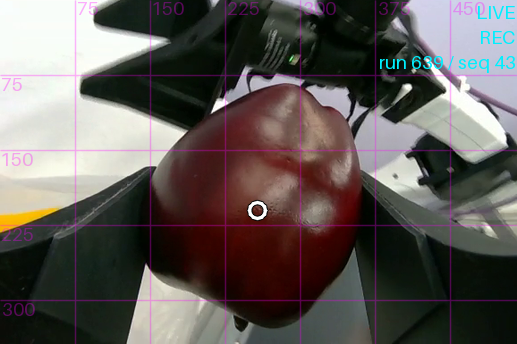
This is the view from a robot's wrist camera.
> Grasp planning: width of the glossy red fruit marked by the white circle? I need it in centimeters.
around 6.7 cm
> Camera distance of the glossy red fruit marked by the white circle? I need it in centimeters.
around 9.6 cm
